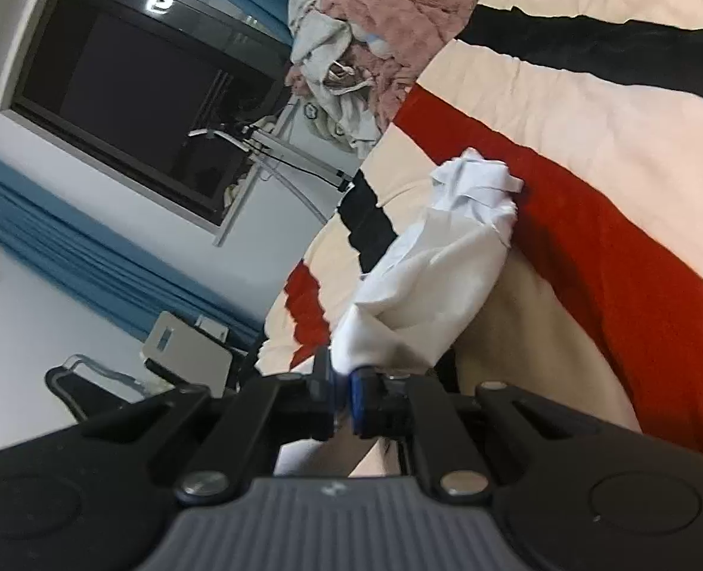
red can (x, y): Not found.
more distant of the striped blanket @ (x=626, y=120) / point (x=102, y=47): Point (x=102, y=47).
